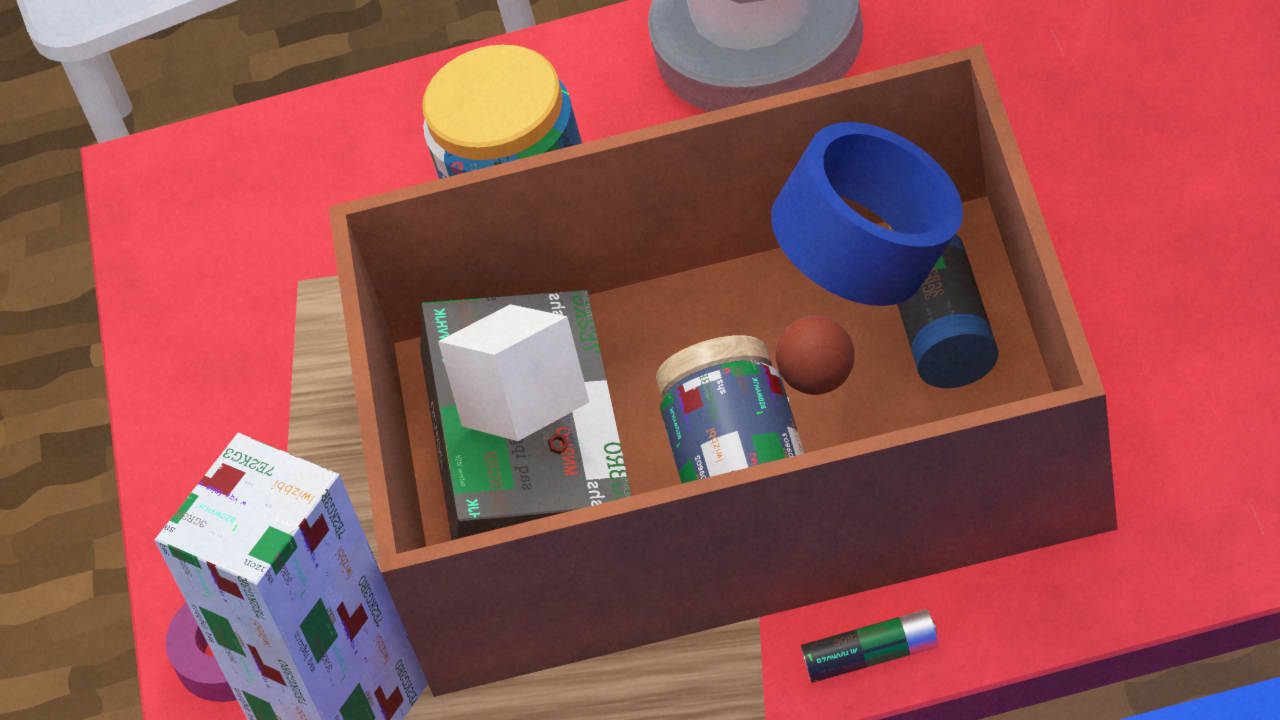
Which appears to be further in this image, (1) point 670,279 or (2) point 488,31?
(2) point 488,31

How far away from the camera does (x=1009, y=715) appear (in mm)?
2541

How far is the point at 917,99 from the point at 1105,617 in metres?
0.319

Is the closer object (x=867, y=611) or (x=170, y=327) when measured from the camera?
(x=867, y=611)

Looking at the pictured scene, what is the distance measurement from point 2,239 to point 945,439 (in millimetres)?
1758

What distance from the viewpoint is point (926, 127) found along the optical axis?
1.731m

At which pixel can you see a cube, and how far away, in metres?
(514, 372), 1.613 metres

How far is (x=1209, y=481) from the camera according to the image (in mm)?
1637

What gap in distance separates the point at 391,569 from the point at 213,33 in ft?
5.828

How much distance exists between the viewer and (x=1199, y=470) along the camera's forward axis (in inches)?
64.65

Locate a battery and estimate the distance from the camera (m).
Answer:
(869, 645), 1.586 m

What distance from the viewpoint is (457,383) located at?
64.77 inches

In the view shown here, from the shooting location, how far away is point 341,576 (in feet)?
5.004

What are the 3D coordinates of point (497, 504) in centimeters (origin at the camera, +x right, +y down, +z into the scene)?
(-7.7, 7.8, 163.2)

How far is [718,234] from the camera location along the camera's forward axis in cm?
177.0

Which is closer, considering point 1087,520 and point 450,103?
point 1087,520

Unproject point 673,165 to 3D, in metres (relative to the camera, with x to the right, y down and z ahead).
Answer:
(0.019, -0.111, 1.719)

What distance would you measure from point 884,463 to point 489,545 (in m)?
0.206

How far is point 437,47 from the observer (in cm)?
315.7
